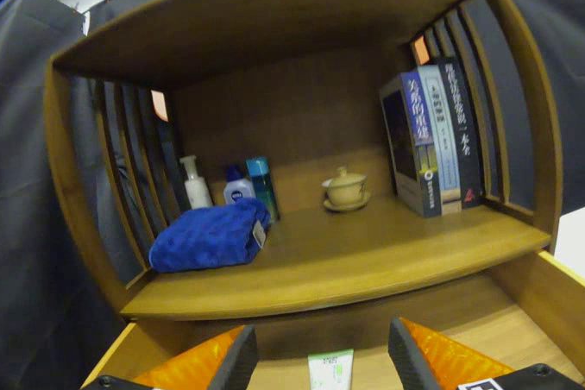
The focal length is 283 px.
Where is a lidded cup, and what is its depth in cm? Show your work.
Position in the image: (346, 189)
Edges: (323, 189), (367, 189)
Size in pixels = 367 - 323 = 44 px
True size ~ 8.5 cm
Depth = focal length * true size / size in pixels = 283 * 8.5 / 44 = 54.7 cm
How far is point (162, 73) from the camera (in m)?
0.419
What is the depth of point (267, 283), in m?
0.326
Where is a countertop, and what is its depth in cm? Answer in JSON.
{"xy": [356, 260], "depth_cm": 34.2}
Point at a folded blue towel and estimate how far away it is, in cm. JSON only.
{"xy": [211, 236], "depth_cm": 38.5}
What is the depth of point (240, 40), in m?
0.380
